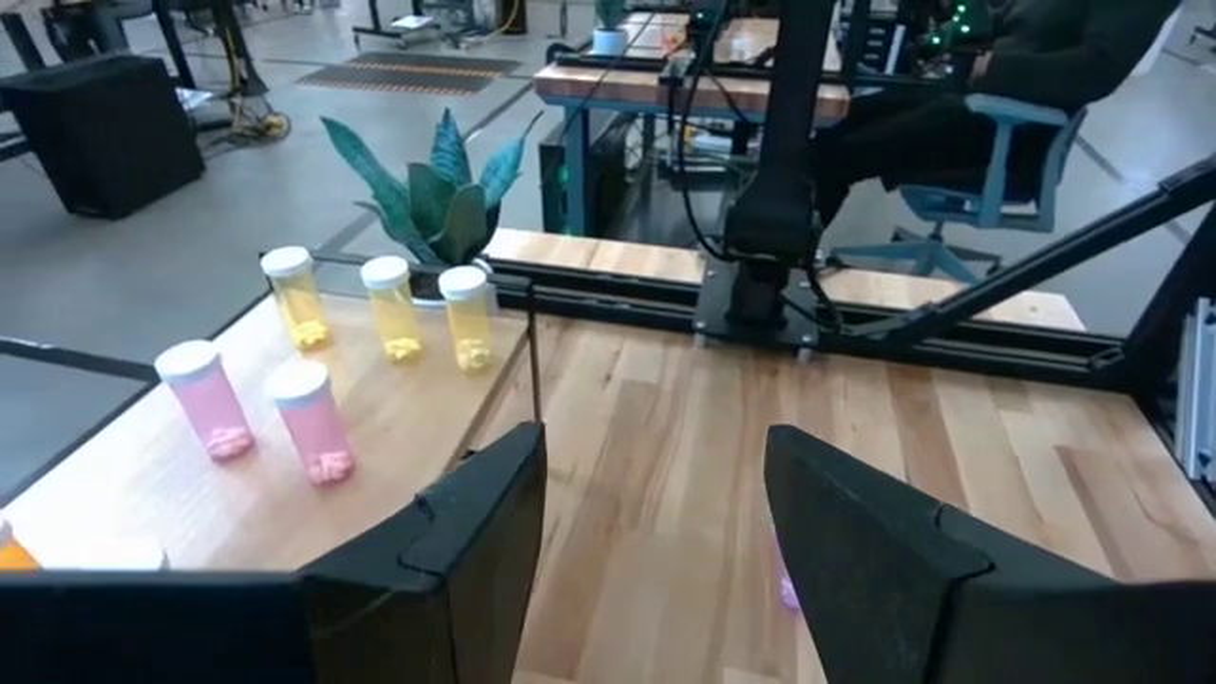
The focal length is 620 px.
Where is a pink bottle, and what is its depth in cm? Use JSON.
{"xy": [297, 386], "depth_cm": 27.8}
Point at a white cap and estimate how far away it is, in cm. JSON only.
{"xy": [289, 259], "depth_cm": 37.4}
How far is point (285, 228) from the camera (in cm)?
268.9
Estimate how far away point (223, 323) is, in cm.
212.9
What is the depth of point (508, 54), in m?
5.090
